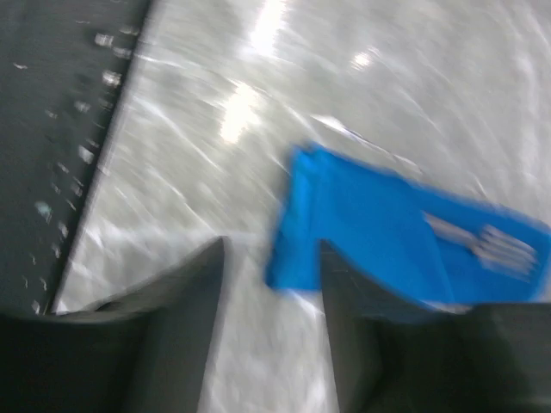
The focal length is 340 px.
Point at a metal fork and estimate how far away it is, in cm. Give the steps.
Location: (498, 249)
Opposite edges: (473, 253), (488, 224)
Size in the image = sqrt((488 - 473)^2 + (253 - 224)^2) = 33 px
Actual size ≈ 2.6 cm
Depth = focal length * actual size / size in the image = 340 * 2.6 / 33 = 26.8 cm
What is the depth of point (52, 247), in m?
0.16
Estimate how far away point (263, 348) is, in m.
0.22
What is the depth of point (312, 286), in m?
0.20
